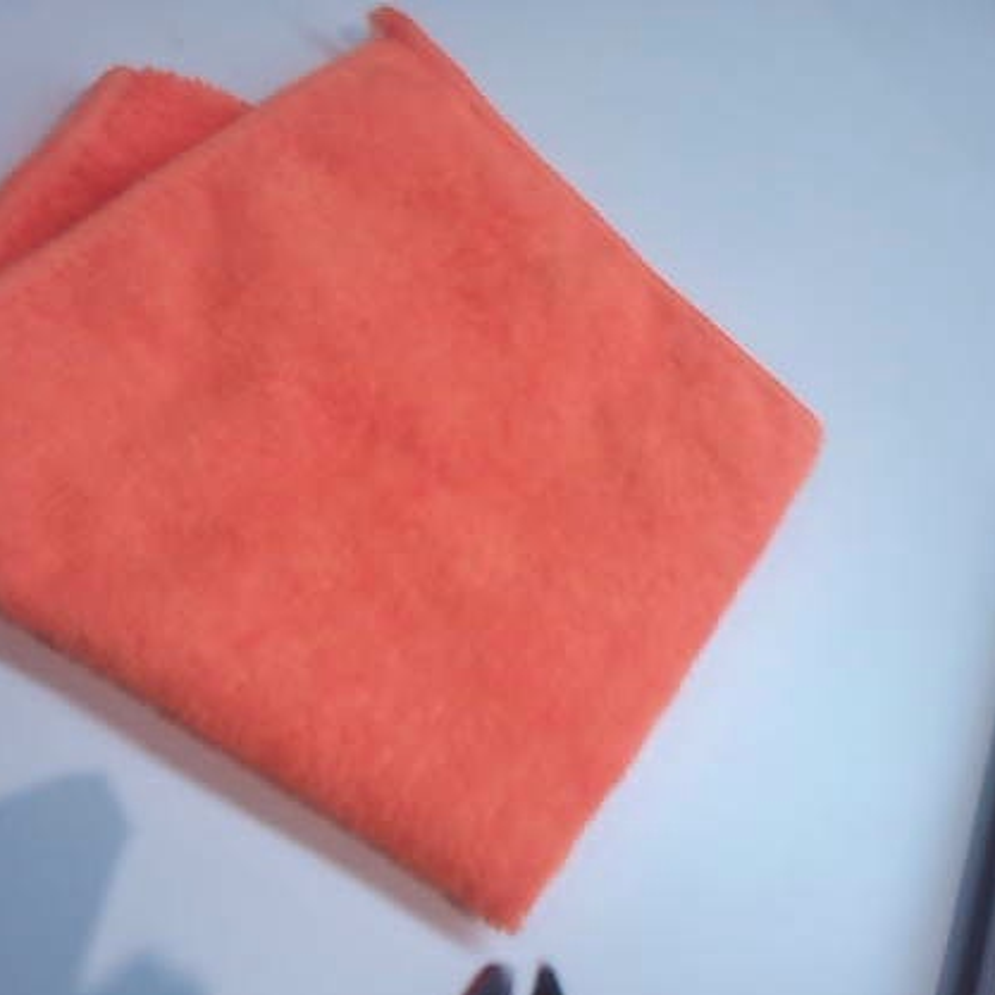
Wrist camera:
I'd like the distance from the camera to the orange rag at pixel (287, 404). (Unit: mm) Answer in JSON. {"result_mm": 218}
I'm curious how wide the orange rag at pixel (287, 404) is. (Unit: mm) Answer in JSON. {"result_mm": 166}
